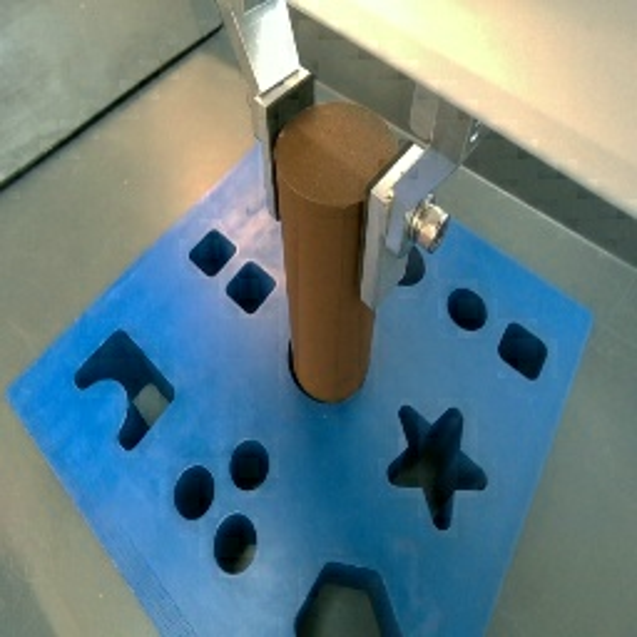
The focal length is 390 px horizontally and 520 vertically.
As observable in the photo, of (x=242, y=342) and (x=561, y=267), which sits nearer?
(x=242, y=342)

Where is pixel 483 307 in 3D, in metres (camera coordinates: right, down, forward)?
(0.098, -0.005, 0.219)

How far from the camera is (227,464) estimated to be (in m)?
0.180

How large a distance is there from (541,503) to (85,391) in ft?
0.830

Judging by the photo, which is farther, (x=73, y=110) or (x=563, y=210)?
(x=73, y=110)

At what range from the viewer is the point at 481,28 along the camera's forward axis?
0.072m

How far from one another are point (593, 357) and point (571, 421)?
0.045 metres

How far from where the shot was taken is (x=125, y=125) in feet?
1.211

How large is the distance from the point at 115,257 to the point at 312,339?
212mm

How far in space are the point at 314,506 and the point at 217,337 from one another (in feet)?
0.278

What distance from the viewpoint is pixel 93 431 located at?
0.613ft

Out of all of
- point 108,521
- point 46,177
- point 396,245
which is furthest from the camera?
point 46,177

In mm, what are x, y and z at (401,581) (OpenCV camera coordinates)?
(37, 81, 159)

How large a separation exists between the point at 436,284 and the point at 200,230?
0.146 m

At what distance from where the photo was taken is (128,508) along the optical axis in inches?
6.75

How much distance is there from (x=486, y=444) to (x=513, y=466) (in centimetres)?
1.4

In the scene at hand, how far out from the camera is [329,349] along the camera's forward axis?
6.23 inches

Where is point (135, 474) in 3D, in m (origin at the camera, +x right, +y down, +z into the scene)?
(-0.081, 0.054, 0.178)

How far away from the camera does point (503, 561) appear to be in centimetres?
16.2

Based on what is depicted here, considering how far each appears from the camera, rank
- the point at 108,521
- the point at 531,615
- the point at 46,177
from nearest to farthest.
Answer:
the point at 108,521, the point at 531,615, the point at 46,177

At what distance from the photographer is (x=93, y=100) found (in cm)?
36.9

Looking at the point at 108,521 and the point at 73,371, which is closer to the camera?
the point at 108,521

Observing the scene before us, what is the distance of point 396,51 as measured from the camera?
0.080 meters
